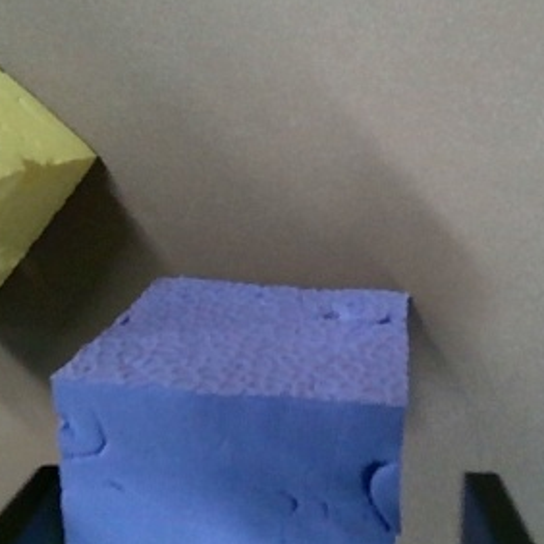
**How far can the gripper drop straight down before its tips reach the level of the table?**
About 26 mm.

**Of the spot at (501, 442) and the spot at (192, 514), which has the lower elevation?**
The spot at (501, 442).

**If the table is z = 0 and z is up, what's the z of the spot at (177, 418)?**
About 62 mm.

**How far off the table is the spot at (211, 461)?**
About 61 mm.

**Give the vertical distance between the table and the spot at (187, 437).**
About 62 mm.

